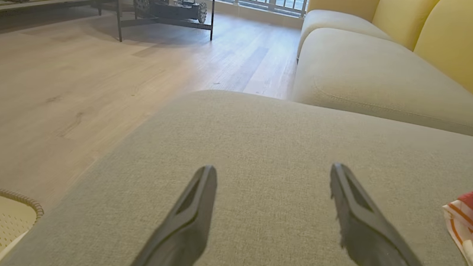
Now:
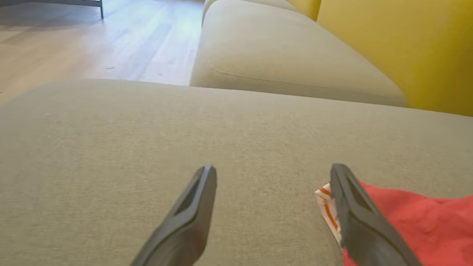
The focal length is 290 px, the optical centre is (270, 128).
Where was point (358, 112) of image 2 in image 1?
[471, 145]
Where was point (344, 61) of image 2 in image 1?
[449, 95]
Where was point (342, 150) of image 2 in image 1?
[459, 176]
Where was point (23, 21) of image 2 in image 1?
[150, 38]
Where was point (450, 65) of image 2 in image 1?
out of view
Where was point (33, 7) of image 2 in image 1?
[157, 27]
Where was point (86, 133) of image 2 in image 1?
[239, 131]
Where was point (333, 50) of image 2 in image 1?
[436, 82]
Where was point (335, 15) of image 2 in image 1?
[436, 48]
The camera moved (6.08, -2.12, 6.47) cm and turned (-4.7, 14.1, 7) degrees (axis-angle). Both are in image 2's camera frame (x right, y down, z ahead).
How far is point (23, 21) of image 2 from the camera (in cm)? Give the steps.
Match in image 1: (150, 38)
Lens distortion: too large to triangulate
Depth by eye ≈ 168.7 cm
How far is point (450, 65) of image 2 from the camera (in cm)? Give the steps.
Match in image 1: out of view, so can't triangulate
Depth by eye ≈ 71.4 cm
